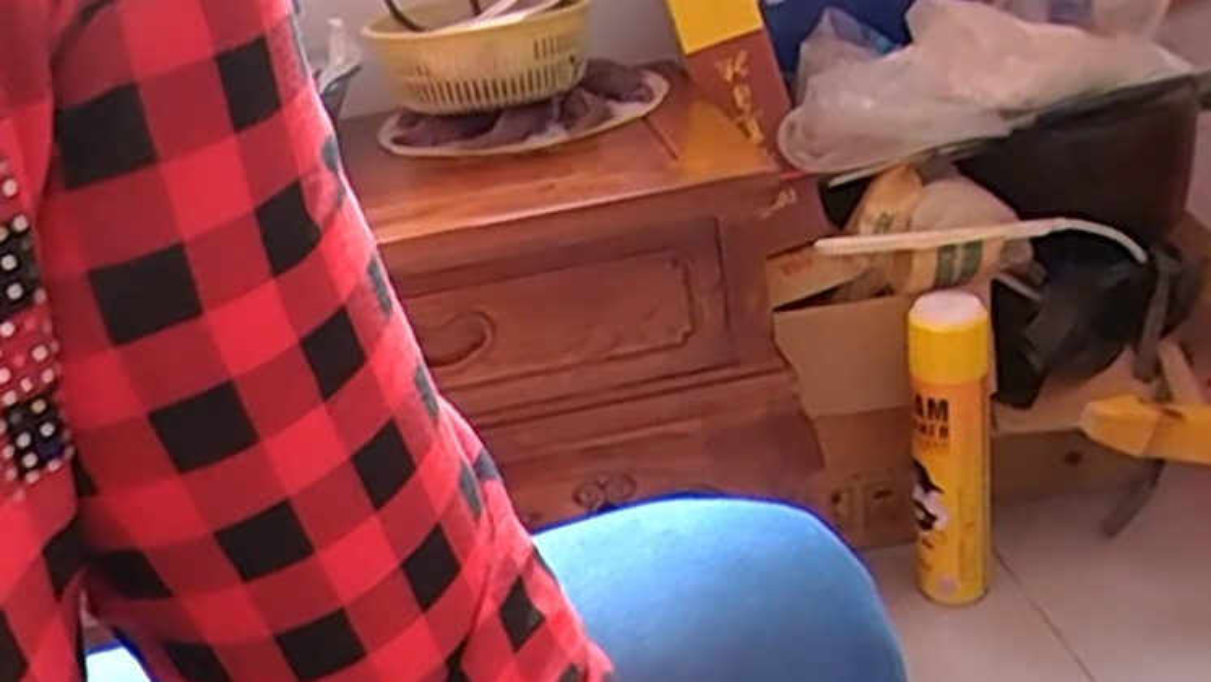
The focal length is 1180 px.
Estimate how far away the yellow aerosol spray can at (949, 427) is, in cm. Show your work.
Edge pixels: (949, 290), (949, 605)
True span ≈ 28.1 cm
Apparent span = 605 − 290 = 315 px
Depth = focal length × true span / apparent span = 1180 × 28.1 / 315 = 105.3 cm
